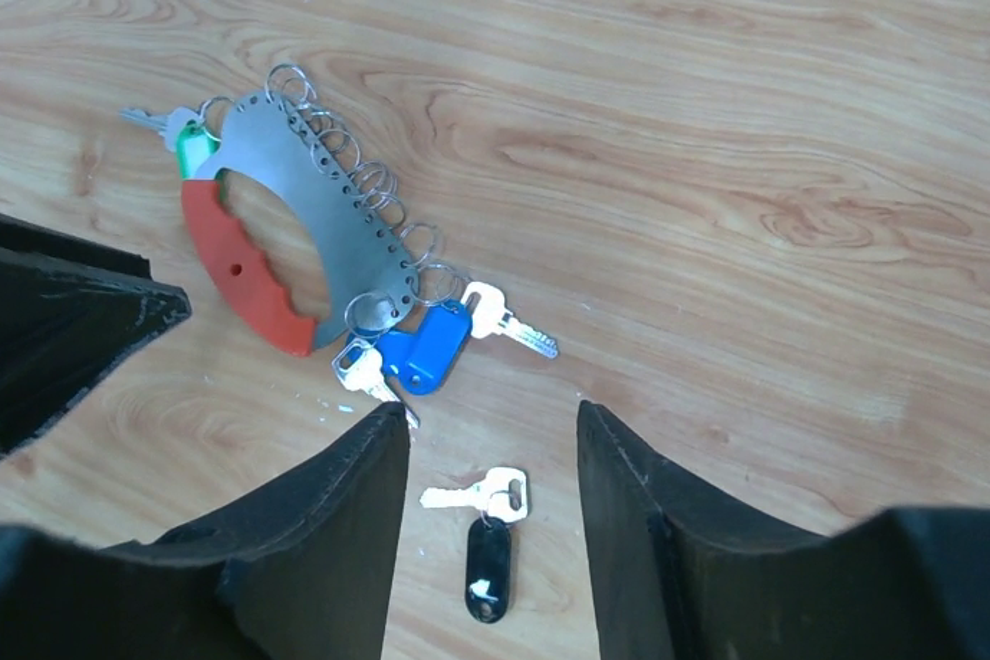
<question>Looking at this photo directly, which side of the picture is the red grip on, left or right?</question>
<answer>Left</answer>
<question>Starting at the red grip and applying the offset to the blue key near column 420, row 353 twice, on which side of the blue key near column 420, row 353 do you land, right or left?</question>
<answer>Right</answer>
